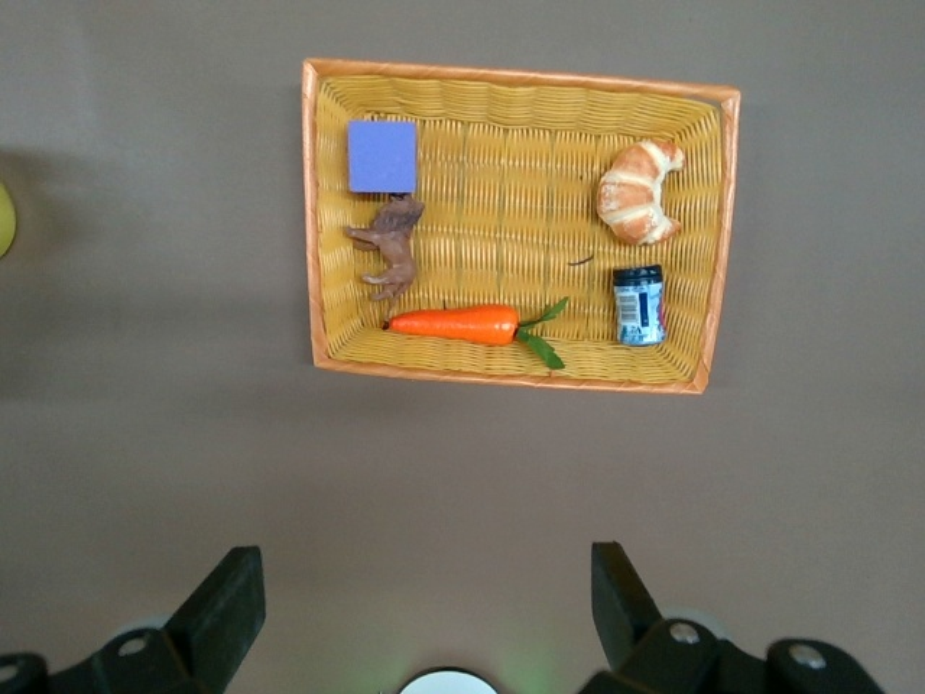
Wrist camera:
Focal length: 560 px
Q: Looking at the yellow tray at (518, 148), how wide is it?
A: approximately 388 mm
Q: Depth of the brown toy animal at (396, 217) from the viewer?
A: approximately 538 mm
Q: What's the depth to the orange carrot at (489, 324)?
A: approximately 561 mm
